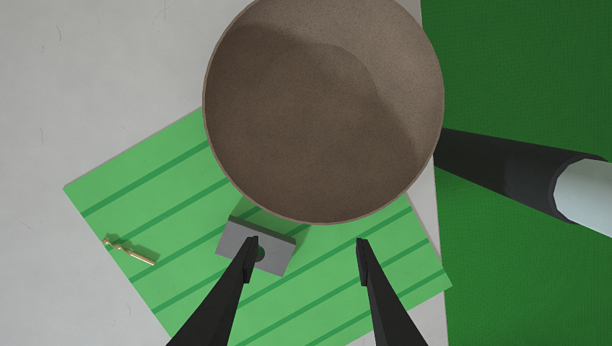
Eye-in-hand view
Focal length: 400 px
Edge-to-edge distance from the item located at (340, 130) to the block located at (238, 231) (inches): 2.0 inches
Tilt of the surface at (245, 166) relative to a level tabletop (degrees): 54 deg
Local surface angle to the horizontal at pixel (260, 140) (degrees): 32 deg
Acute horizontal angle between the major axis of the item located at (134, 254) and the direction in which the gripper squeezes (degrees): 28 deg
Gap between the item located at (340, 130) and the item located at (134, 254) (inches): 6.3 inches
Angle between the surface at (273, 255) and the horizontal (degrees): 0 deg
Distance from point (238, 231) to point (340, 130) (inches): 6.6 inches
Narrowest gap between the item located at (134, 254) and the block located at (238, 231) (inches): 2.9 inches
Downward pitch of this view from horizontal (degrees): 78 deg
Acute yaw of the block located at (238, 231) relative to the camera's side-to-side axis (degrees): 23 deg
